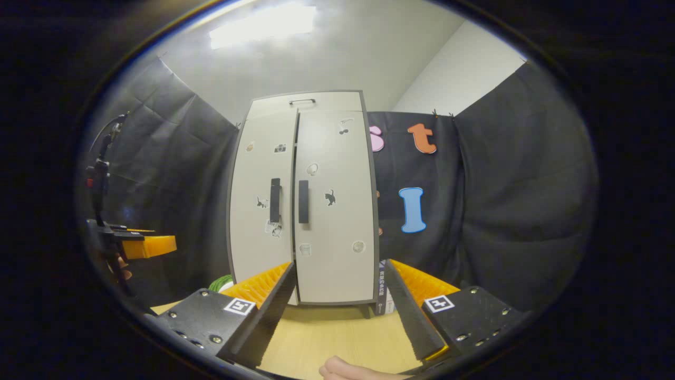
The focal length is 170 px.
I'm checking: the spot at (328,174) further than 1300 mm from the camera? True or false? False.
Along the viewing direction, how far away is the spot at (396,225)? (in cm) 99.4 cm.
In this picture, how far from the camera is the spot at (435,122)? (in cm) 107.6 cm.
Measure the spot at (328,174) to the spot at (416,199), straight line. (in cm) 70.6 cm.
